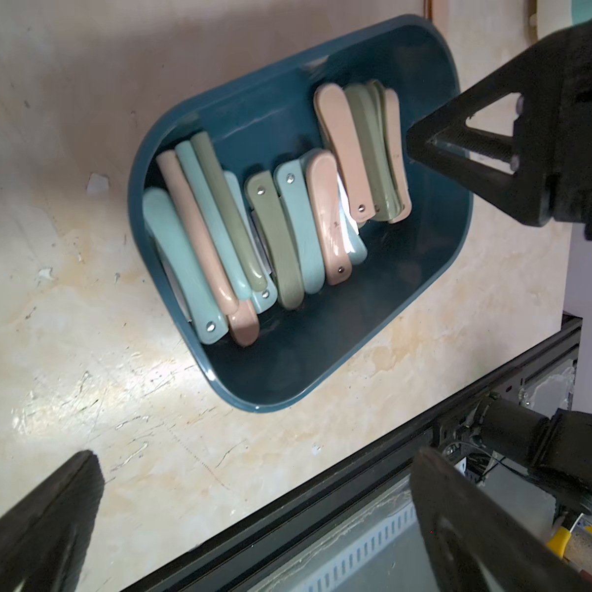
What is the distance between the camera and the storage box at x=379, y=297?
24.9 cm.
With respect to the gripper, is the storage box at x=379, y=297 located on the left or on the right?
Right.
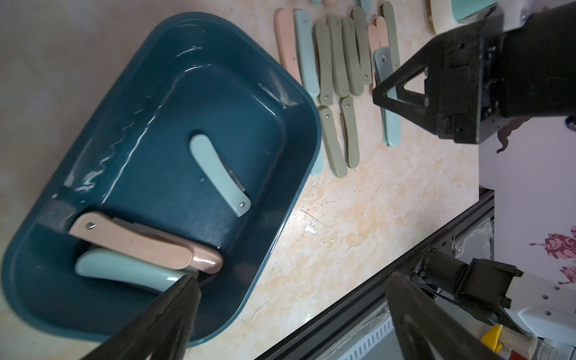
What is the distance between the camera and the pale blue folded fruit knife?
21.9 cm.
With respect to the gripper, is the pale blue folded fruit knife located on the left or on the right?
Left.
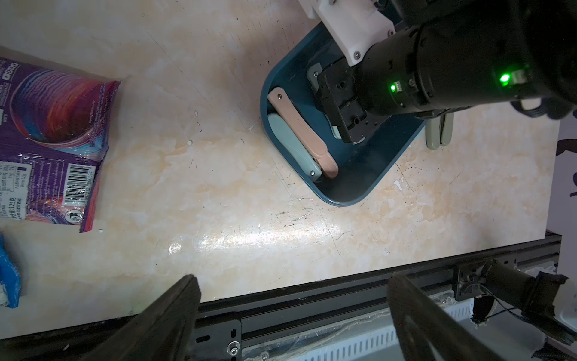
What is the distance between the camera and the storage box at x=387, y=162?
24.1 cm.
With respect to the gripper, is the storage box at x=387, y=162 located on the left or on the right?
Right.
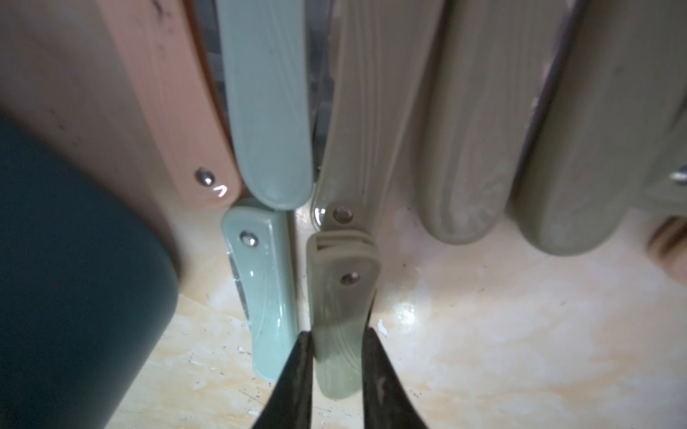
What is the distance between the camera and the mint knife at x=268, y=297?
9.6 cm.
With respect to the gripper, is the mint knife at x=268, y=297 located on the left or on the right?
Left.
